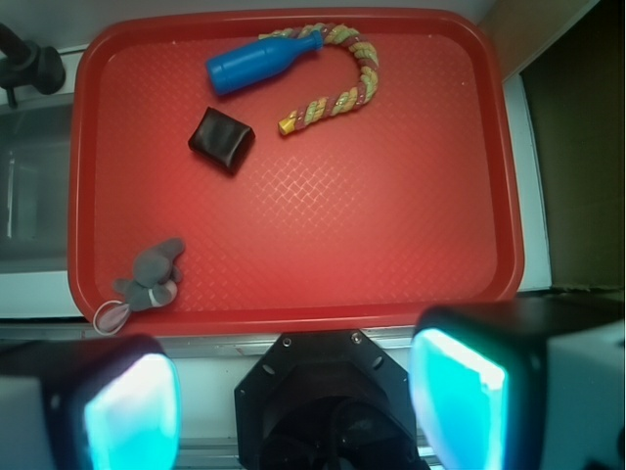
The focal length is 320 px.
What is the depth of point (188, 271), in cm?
29.0
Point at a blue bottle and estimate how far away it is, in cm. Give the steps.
Location: (257, 62)
Endpoints: (210, 79), (322, 37)
Size in the image = sqrt((322 - 210)^2 + (79 - 37)^2) = 120 px
Actual size: about 11.1 cm
Distance from the camera = focal length * actual size / size in the image = 320 * 11.1 / 120 = 29.6 cm
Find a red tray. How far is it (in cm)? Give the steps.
Location: (391, 245)
Endpoints: (70, 180), (513, 160)
Size in the image = sqrt((513 - 70)^2 + (180 - 160)^2) = 443 px
Actual size: about 41.0 cm
Distance from the camera = focal length * actual size / size in the image = 320 * 41.0 / 443 = 29.6 cm
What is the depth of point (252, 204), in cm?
29.7
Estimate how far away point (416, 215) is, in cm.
30.2
